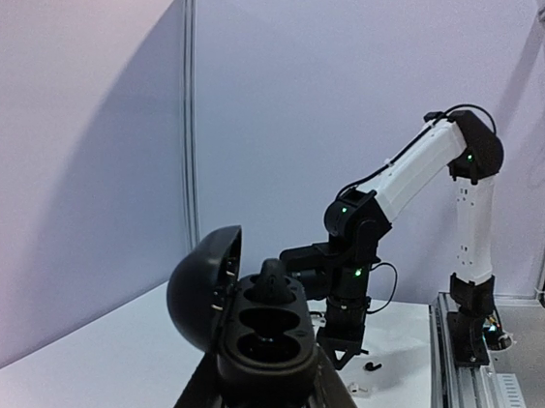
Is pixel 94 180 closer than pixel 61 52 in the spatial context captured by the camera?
No

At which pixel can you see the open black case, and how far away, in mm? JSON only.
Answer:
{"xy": [262, 345], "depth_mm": 81}

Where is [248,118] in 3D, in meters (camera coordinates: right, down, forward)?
(-0.067, -0.238, 0.897)

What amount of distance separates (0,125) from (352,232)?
1.989 feet

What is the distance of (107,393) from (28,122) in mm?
505

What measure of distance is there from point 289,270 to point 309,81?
570mm

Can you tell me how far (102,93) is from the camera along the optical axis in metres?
0.66

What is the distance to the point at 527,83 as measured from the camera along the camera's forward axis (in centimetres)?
59.5

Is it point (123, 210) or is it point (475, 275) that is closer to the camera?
point (475, 275)

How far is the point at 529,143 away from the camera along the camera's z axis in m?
0.62

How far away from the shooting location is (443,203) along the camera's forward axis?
0.73m

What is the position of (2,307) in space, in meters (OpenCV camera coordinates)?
(-0.497, 0.200, 0.448)

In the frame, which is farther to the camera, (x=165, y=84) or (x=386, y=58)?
(x=165, y=84)

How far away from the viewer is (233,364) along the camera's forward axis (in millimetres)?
68

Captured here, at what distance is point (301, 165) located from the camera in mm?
862

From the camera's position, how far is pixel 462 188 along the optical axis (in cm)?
48.5

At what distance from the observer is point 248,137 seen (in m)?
0.91
